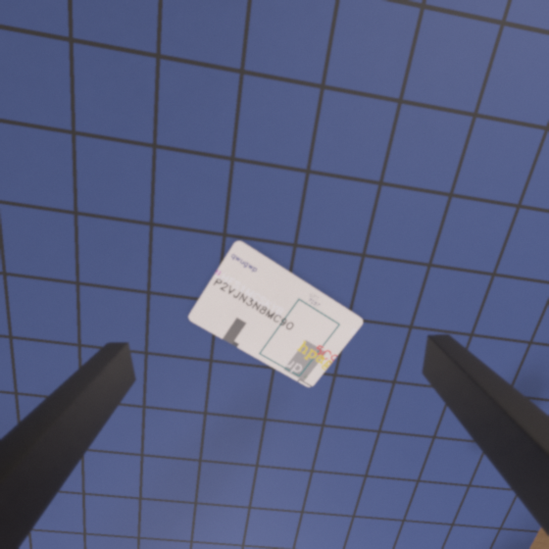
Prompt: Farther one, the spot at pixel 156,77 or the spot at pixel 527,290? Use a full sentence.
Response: Comparing how far the spot at pixel 156,77 and the spot at pixel 527,290 are from the camera, the farther is the spot at pixel 527,290.

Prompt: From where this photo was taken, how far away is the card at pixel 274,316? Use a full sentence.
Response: The range from the camera to the card at pixel 274,316 is 6.5in.

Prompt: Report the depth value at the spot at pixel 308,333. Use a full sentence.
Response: By my estimate, the spot at pixel 308,333 is 6.7in from the camera.

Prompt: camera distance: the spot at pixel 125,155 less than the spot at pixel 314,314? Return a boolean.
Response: true

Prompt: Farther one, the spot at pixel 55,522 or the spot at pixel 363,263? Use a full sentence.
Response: Comparing the spot at pixel 55,522 with the spot at pixel 363,263, the object at greater depth is the spot at pixel 55,522.

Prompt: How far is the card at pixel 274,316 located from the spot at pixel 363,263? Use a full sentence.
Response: In the real scene, the card at pixel 274,316 and the spot at pixel 363,263 are separated by 2.3in, point to point.

